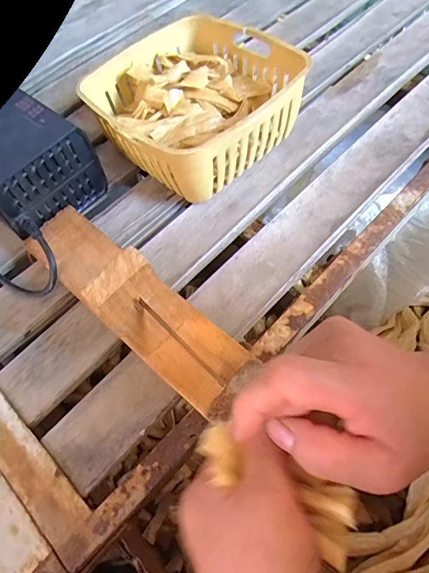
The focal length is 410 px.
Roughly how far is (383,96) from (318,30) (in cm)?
16.5

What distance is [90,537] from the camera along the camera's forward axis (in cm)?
28.4

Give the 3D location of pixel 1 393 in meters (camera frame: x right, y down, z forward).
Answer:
(-0.178, 0.090, 0.340)

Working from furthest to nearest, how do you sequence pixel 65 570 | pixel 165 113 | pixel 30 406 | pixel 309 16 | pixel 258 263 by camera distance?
1. pixel 309 16
2. pixel 165 113
3. pixel 258 263
4. pixel 30 406
5. pixel 65 570

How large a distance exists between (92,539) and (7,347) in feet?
0.579

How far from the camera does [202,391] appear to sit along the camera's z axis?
12.10 inches

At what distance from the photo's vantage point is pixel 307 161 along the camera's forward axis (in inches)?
16.94

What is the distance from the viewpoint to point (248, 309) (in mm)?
354

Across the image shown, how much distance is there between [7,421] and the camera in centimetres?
32.7

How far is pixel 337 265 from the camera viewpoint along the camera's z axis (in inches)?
14.74

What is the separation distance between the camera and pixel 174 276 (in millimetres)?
375

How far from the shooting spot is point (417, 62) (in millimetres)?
491

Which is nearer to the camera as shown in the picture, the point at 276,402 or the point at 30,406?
the point at 276,402

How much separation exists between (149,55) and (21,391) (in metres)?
0.372

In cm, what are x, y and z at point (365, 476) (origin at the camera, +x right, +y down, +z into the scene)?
(6.8, 8.5, 18.3)

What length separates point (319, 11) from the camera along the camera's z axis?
22.76 inches

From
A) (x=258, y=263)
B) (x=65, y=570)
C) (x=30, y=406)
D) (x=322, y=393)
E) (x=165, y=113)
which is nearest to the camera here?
(x=322, y=393)

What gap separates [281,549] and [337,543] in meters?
0.036

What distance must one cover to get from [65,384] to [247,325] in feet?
0.529

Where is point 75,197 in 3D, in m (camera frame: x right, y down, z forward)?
(-0.140, -0.090, 0.410)

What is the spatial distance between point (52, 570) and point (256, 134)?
1.265 ft

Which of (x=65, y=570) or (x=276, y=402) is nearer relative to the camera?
(x=276, y=402)

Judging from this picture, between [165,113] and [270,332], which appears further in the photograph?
[165,113]
